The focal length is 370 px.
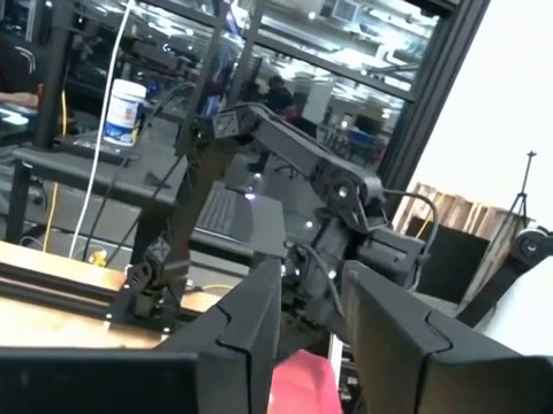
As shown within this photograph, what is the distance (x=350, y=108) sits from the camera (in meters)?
3.508

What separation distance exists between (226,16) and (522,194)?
3.464m

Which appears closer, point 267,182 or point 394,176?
point 394,176

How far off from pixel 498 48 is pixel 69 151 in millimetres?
3416

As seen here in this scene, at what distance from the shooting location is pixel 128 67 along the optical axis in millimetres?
1197

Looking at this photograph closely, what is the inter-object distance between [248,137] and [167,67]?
75.0 cm

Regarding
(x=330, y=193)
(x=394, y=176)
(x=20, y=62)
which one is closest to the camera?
(x=330, y=193)

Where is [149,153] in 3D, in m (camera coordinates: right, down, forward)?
(-0.444, -0.186, 1.299)

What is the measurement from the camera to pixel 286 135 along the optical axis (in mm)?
511

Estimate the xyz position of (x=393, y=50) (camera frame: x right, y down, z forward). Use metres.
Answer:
(1.057, -1.423, 3.378)

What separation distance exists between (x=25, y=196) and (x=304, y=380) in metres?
1.974

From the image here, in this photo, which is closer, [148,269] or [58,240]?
[148,269]

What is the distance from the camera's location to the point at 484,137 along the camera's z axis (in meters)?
3.354

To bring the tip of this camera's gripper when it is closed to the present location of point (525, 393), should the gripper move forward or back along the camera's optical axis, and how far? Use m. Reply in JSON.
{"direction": "back", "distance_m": 0.071}

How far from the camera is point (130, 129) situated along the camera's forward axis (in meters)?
1.340

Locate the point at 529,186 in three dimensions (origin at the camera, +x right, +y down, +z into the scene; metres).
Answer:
(2.299, -0.183, 3.372)

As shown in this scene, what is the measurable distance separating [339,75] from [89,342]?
127.69 inches

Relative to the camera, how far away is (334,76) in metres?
3.406

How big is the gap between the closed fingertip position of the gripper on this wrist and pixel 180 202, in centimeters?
55.0

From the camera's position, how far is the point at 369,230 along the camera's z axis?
17.44 inches

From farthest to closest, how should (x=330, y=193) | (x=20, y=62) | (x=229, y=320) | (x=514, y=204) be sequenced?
(x=514, y=204), (x=20, y=62), (x=330, y=193), (x=229, y=320)

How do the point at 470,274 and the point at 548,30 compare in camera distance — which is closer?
the point at 548,30

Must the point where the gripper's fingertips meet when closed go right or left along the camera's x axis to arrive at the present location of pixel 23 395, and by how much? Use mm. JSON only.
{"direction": "left", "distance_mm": 34}

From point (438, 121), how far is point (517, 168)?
11.032 ft

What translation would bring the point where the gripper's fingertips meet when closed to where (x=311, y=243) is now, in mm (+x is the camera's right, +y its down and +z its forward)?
(33, 24, 350)

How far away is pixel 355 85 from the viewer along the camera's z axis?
344.4cm

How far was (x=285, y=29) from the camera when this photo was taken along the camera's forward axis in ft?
10.624
